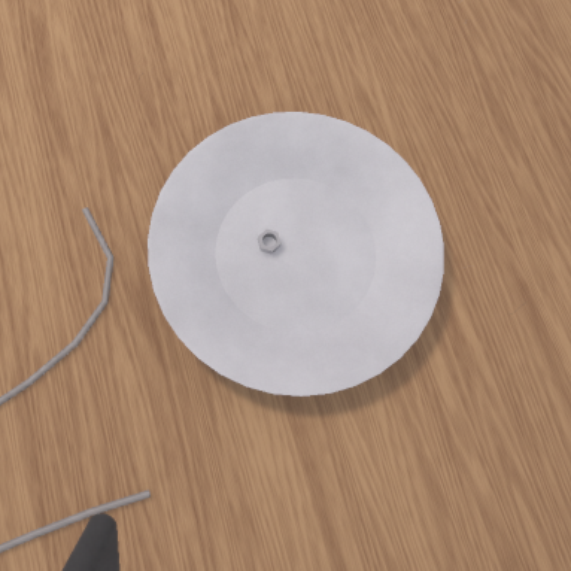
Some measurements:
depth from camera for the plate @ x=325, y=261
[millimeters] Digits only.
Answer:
419
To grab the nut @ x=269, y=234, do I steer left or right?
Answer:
left
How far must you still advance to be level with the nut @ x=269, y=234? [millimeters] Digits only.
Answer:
297
